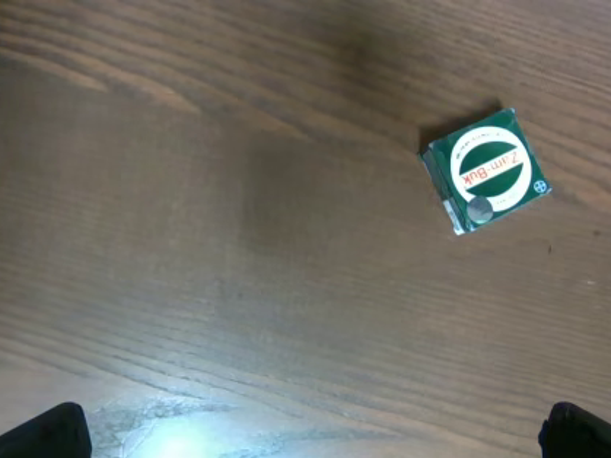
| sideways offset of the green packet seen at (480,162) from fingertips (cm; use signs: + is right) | 11 |
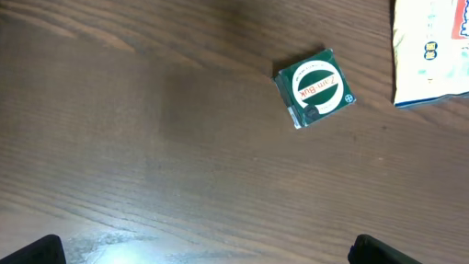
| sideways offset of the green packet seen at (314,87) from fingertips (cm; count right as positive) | 11 |
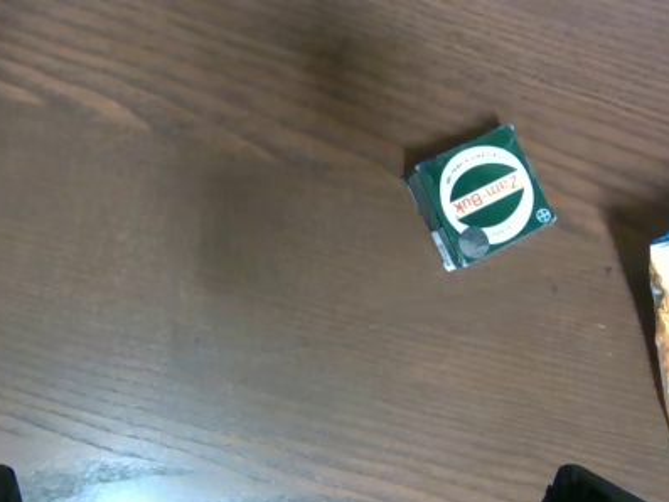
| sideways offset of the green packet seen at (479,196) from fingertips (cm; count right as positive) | 11 |
